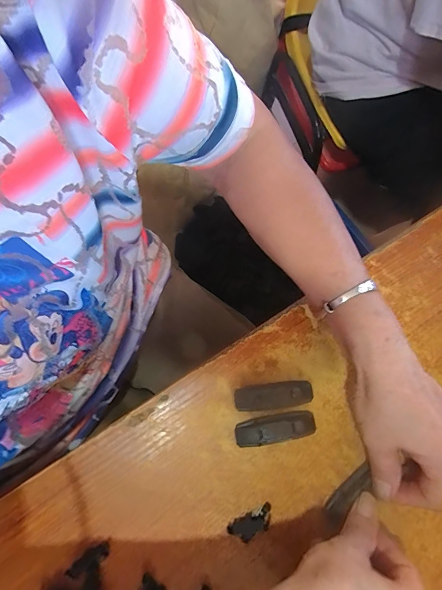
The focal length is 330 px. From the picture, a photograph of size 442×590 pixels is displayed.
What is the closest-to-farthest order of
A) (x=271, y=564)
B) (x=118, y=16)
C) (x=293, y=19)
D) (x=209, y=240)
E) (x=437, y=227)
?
(x=118, y=16) < (x=271, y=564) < (x=437, y=227) < (x=293, y=19) < (x=209, y=240)

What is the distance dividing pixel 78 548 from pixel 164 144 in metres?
0.334

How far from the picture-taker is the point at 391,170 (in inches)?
22.67

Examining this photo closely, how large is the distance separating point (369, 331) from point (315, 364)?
0.324 ft

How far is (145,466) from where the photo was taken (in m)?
0.311

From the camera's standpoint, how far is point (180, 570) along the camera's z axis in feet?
0.954

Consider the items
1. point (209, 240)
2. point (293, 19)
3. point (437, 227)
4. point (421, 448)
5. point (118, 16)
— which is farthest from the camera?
point (209, 240)

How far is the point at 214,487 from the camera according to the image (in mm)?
304

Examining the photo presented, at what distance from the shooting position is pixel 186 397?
0.325 m

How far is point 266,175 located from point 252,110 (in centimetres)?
5.1

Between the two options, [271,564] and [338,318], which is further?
[271,564]

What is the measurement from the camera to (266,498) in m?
0.302

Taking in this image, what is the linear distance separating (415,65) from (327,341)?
445 mm

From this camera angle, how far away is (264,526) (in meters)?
0.294

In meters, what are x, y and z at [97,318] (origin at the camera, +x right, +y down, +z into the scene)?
(-0.119, 0.022, 0.326)

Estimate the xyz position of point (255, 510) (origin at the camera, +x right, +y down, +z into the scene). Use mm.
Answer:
(30, 185, 299)

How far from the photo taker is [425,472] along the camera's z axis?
0.837 ft

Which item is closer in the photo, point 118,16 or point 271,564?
point 118,16

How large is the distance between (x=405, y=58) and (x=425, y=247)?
0.314 meters

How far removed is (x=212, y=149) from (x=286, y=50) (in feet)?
2.036

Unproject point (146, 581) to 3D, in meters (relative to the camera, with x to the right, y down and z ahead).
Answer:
(-0.060, 0.232, 0.287)

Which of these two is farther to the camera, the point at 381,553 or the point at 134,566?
the point at 134,566

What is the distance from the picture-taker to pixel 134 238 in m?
0.339
